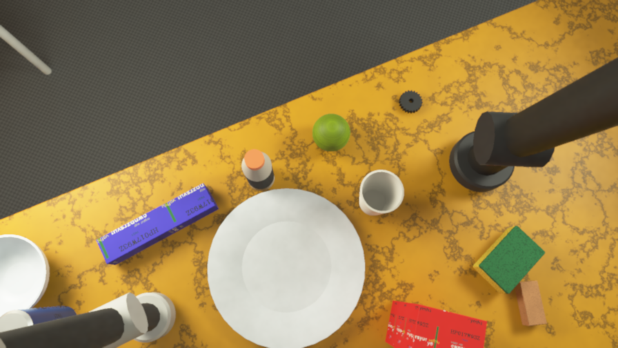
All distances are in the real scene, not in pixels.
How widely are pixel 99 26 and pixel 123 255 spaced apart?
1288 millimetres

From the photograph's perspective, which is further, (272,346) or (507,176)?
(507,176)

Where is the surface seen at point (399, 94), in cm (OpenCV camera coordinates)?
(17.1, -15.0, 83.4)

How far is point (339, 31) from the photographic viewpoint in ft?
5.573

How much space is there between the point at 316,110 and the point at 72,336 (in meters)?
0.541

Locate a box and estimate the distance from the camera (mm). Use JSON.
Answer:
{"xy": [156, 225], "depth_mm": 730}

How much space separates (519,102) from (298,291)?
538 millimetres

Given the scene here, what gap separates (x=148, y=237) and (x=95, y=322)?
0.823 feet

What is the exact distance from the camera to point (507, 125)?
62.1 centimetres

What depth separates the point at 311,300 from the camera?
2.413 ft

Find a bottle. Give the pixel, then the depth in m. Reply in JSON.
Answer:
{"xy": [258, 170], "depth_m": 0.683}

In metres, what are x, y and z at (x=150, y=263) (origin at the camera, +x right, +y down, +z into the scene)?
(-0.269, 0.151, 0.750)

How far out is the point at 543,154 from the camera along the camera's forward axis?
2.096ft

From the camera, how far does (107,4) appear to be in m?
1.710

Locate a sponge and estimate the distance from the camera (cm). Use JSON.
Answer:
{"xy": [509, 259], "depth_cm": 73.0}

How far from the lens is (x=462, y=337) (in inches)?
22.16

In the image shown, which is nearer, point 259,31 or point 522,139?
point 522,139

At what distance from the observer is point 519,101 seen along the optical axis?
0.835 m

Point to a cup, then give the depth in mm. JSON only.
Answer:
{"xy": [381, 192], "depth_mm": 782}

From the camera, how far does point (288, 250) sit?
75.5 cm

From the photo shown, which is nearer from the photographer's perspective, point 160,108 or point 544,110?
point 544,110
